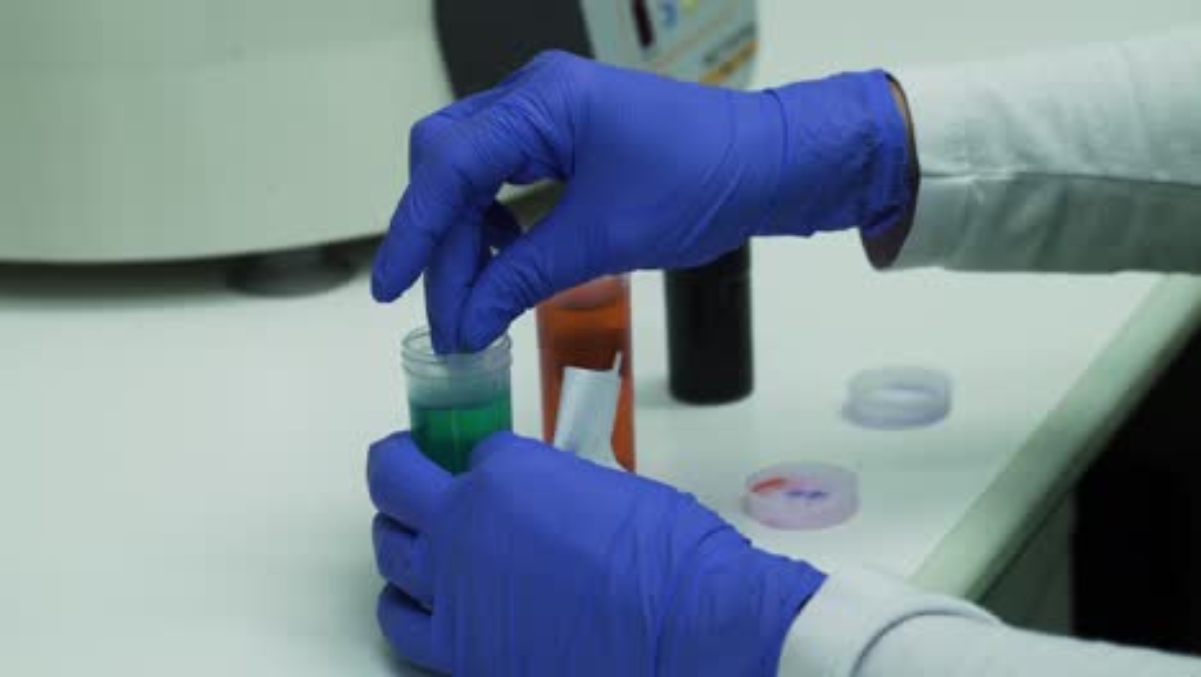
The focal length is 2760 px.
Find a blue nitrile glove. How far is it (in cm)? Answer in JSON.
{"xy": [630, 180], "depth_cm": 108.5}
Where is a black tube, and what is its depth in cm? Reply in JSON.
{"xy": [712, 332], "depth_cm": 118.0}
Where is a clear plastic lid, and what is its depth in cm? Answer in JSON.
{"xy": [801, 496], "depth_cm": 109.1}
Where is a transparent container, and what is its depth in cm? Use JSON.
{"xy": [588, 347], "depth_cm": 111.9}
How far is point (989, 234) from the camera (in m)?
1.171
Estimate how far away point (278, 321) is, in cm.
129.8
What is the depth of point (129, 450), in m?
1.175
